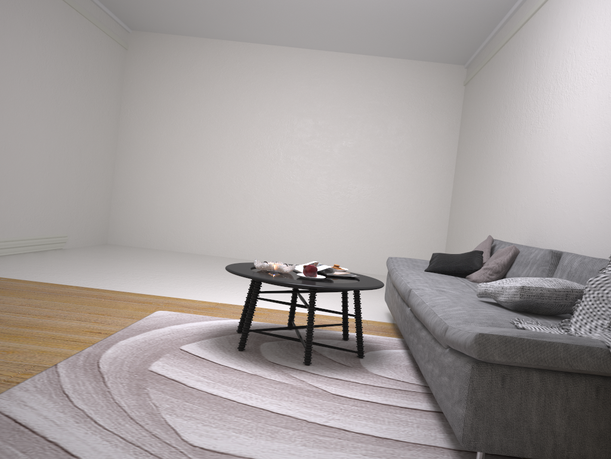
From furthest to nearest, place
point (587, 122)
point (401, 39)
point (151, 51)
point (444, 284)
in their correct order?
point (151, 51) > point (401, 39) > point (587, 122) > point (444, 284)

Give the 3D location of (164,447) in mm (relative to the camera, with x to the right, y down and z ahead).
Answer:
(-520, 695, 1694)

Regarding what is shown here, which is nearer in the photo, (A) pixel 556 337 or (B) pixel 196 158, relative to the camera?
(A) pixel 556 337

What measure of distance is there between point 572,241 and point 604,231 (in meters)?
0.43

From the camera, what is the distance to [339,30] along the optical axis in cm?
692

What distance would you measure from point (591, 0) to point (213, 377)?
3.63 meters

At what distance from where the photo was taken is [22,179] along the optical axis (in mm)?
5718

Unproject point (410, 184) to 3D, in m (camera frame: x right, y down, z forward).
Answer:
(1.24, -0.67, 7.87)

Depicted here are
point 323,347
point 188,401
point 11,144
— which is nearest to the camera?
point 188,401

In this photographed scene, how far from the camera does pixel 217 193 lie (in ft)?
26.1

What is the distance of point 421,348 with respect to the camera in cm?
256

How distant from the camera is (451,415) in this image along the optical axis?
1.84 metres

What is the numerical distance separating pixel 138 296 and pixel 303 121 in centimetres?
445

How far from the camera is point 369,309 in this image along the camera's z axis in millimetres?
4790

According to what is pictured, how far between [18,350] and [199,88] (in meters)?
6.03

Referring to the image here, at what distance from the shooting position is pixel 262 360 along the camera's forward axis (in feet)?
9.11

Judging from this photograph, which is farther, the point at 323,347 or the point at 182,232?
the point at 182,232

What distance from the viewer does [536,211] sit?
4.39 meters

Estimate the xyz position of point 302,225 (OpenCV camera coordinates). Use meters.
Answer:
(-0.36, -0.07, 7.93)

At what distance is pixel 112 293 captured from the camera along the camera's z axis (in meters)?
4.17

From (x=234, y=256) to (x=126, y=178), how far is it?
2.01 m

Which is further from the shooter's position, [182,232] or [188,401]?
[182,232]

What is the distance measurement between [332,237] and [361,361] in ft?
16.4
